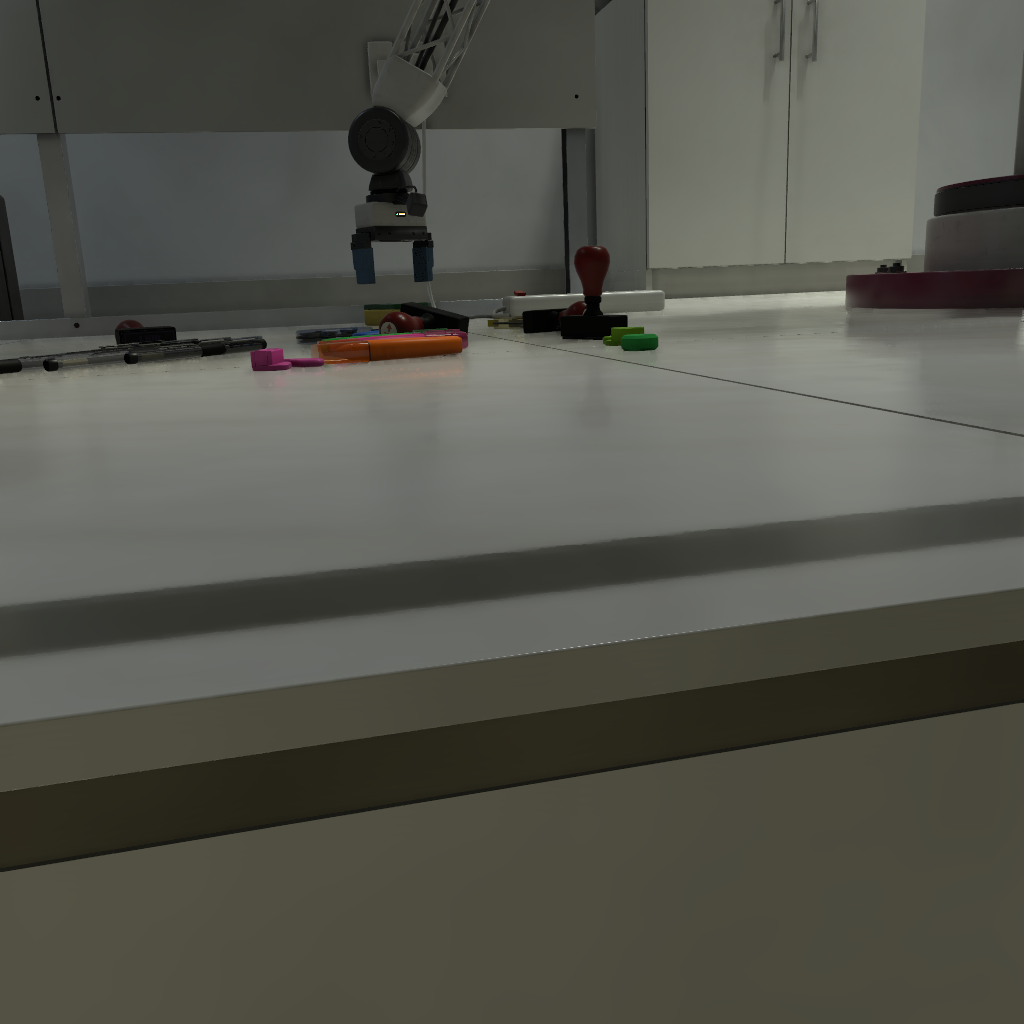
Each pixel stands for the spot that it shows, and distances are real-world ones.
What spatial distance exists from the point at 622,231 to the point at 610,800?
2.636m

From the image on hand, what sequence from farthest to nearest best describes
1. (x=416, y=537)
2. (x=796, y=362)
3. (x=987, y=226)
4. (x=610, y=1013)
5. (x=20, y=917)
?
1. (x=987, y=226)
2. (x=796, y=362)
3. (x=416, y=537)
4. (x=610, y=1013)
5. (x=20, y=917)

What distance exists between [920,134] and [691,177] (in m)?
1.104

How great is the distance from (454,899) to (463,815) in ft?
0.043

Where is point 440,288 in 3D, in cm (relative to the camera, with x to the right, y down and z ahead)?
(-21.3, -66.6, 275.5)

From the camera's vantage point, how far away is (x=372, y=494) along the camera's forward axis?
0.754ft

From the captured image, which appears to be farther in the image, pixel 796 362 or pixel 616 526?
pixel 796 362

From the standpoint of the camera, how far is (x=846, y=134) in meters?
2.506

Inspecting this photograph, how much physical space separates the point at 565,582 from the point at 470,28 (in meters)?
1.393

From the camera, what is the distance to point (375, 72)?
149.6 cm

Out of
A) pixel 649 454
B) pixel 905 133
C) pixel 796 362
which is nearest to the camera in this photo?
pixel 649 454

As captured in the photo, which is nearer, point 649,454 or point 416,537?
point 416,537

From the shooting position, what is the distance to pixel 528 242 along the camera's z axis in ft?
9.174

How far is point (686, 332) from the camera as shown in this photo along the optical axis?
88.1 cm

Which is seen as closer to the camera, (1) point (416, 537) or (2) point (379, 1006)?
(2) point (379, 1006)

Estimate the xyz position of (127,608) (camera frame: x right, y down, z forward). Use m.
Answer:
(-0.063, 0.016, 0.152)

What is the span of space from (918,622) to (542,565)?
0.062m

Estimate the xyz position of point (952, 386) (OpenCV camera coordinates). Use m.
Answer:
(0.187, -0.053, 0.392)

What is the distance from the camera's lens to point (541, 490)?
0.226 metres

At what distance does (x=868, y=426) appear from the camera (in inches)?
11.80

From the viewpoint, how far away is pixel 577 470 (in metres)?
0.249

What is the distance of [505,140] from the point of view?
8.907 ft

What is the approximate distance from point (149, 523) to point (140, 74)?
1.489 m
